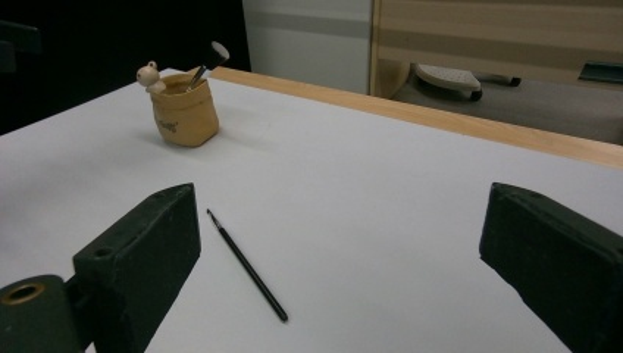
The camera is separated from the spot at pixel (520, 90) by 1.86m.
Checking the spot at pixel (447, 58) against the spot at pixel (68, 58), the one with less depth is the spot at pixel (68, 58).
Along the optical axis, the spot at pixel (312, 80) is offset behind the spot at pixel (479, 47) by 0.43m.
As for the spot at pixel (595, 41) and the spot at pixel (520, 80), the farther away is the spot at pixel (520, 80).
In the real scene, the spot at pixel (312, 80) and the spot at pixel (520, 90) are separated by 1.24m, point to point.
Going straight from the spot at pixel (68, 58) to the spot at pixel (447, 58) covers 1.41m.
